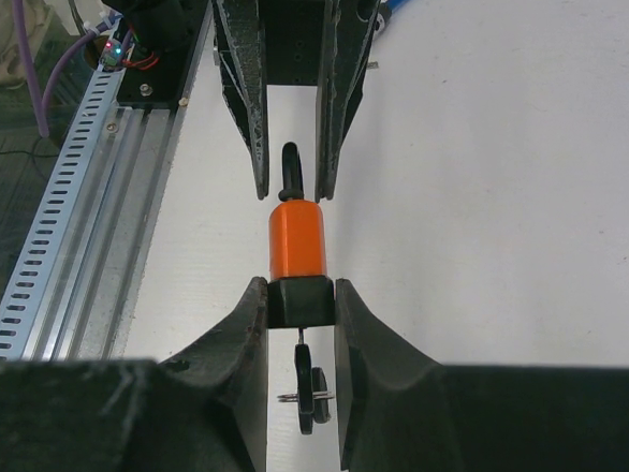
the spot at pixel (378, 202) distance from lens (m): 0.38
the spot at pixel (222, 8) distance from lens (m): 0.17
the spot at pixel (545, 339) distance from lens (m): 0.32
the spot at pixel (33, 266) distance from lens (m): 0.38
